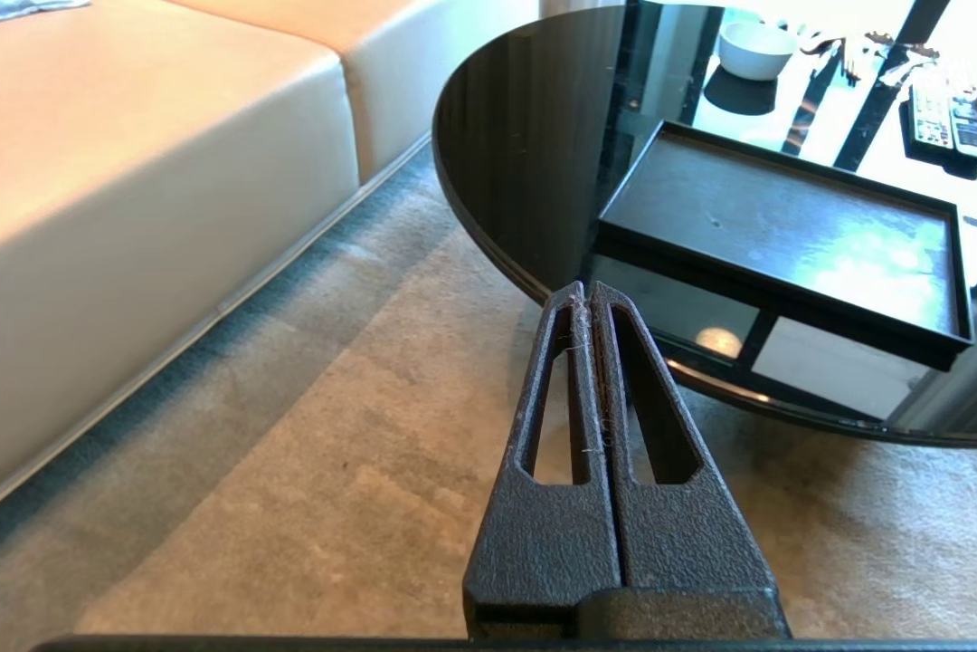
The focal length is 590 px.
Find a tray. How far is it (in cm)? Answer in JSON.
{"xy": [751, 223], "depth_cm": 62.8}
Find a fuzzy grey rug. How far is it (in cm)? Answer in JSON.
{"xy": [260, 508], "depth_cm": 82.4}
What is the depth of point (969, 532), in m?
0.88
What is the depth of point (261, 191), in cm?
87.9
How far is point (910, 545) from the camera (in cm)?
86.0
